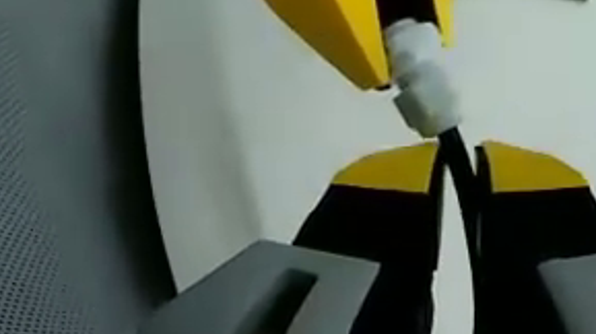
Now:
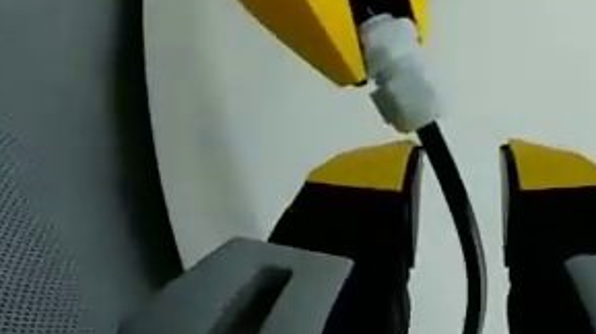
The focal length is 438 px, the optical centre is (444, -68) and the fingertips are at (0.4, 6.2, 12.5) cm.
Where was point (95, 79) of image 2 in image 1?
[89, 76]
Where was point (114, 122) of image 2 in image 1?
[106, 121]
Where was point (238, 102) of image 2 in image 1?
[240, 100]
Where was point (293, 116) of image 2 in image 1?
[299, 117]
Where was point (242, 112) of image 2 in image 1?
[244, 111]
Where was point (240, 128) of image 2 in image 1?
[241, 128]
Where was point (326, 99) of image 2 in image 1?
[342, 102]
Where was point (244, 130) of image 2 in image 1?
[246, 131]
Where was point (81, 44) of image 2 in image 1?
[77, 32]
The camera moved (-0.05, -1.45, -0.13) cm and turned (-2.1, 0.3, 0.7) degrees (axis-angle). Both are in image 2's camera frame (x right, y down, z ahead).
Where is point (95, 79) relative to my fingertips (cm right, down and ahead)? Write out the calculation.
Match in image 1: (89, 76)
Lens distortion: too large to triangulate
Depth ~ 21.7 cm
Right of the camera ~ -24.0 cm
Down from the camera ~ 10.1 cm
Offset = (right, down, depth) - fingertips = (-24.0, 10.1, 21.7) - (0.4, 6.2, 12.5) = (-24.4, 3.9, 9.2) cm
Would the fingertips close on that exact spot? no
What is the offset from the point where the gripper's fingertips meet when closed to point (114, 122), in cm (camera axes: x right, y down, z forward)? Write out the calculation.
Match in image 1: (106, 121)
Lens distortion: too large to triangulate
Depth ~ 21.3 cm
Right of the camera ~ -22.4 cm
Down from the camera ~ 12.9 cm
Offset = (right, down, depth) - fingertips = (-22.4, 12.9, 21.3) - (0.4, 6.2, 12.5) = (-22.8, 6.7, 8.8) cm
Would the fingertips close on that exact spot? no
